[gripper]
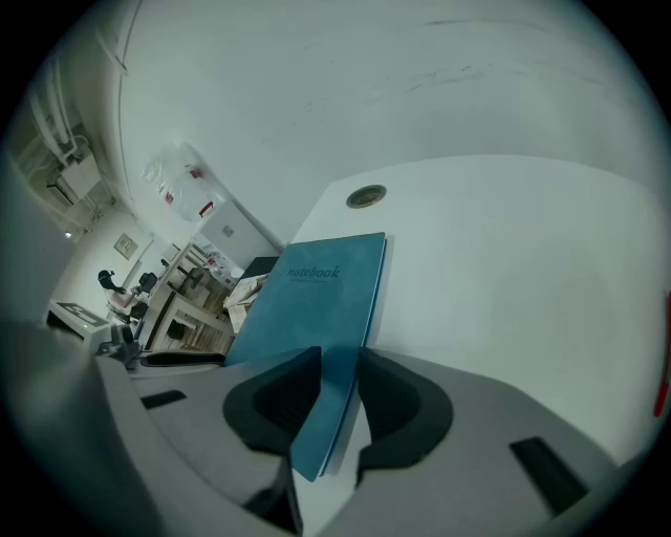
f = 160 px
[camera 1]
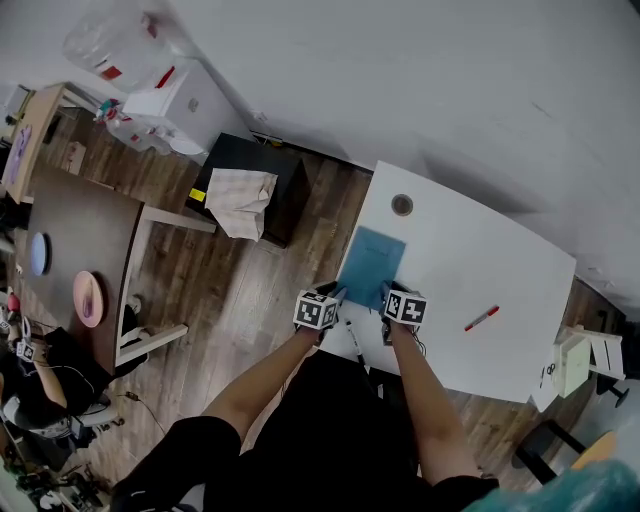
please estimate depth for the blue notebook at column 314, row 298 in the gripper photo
approx. 14.9 cm

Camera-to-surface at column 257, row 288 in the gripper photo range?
approx. 61.2 cm

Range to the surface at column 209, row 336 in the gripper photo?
approx. 154.9 cm

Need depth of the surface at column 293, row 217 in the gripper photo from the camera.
approx. 82.3 cm

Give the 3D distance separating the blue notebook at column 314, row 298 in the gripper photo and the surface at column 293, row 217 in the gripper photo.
approx. 77.3 cm

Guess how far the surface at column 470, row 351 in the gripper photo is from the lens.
approx. 7.8 cm

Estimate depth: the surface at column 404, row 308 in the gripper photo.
approx. 11.7 cm

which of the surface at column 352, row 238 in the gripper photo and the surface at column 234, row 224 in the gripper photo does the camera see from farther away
the surface at column 234, row 224 in the gripper photo

